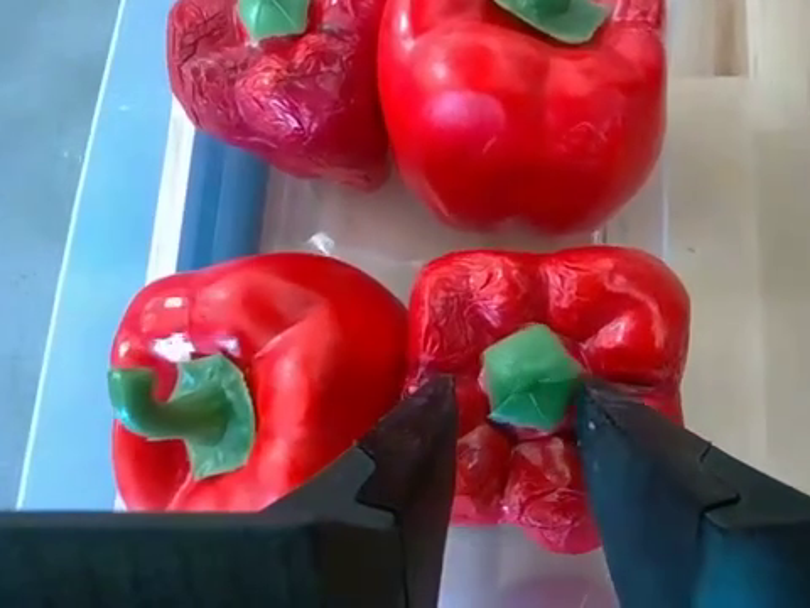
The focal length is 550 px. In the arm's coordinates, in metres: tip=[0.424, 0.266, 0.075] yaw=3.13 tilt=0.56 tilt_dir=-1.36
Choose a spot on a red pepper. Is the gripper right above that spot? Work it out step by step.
Red pepper: at (545, 380)
Where the gripper would land: (523, 403)
Gap right in the picture: about 0.005 m
Gap up in the picture: about 0.004 m
Picture right, in the arm's axes = (cos(yaw), sin(yaw)) = (cos(3.13), sin(3.13)) = (-1.000, 0.012)
Picture up, in the arm's axes = (-sin(yaw), cos(yaw)) = (-0.012, -1.000)
Move = gap right * picture right + gap up * picture up = 0.005 * (-1.000, 0.012) + 0.004 * (-0.012, -1.000) = (-0.005, -0.004) m
Target = tip + move = (0.424, 0.266) + (-0.005, -0.004) = (0.419, 0.262) m
Length of the move = sqrt((-0.005)^2 + (-0.004)^2) = 0.006 m
Lined up (within 0.02 m)? 0.006 < 0.02, so yes
